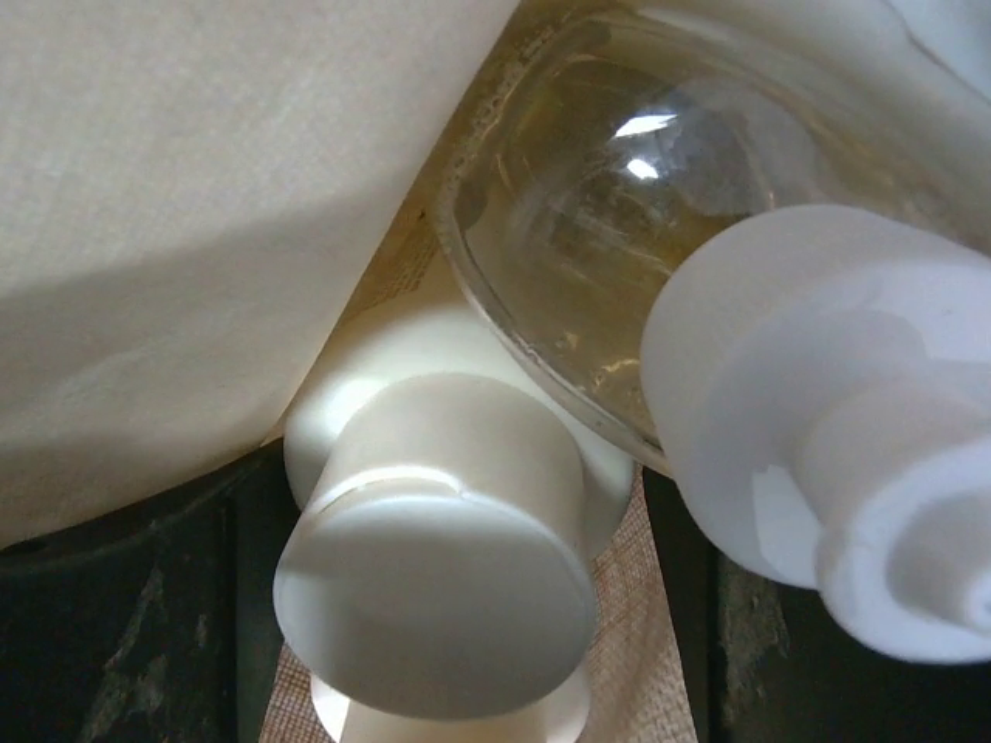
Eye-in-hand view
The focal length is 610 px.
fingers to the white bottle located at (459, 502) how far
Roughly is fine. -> About 7 centimeters.
